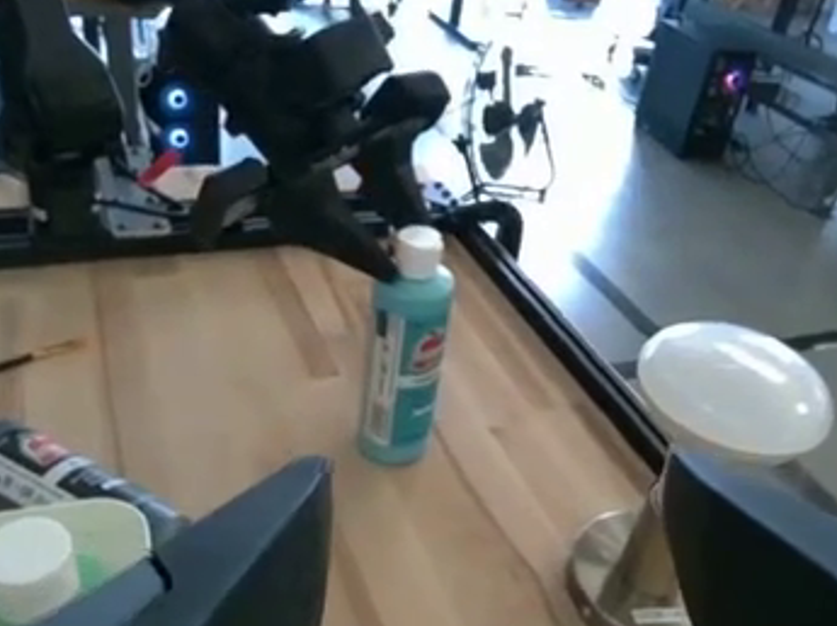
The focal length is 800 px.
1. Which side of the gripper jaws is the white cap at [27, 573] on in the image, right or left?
Left.
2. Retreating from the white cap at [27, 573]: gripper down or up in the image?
Up.
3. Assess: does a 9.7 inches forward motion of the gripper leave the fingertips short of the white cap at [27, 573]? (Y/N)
N.
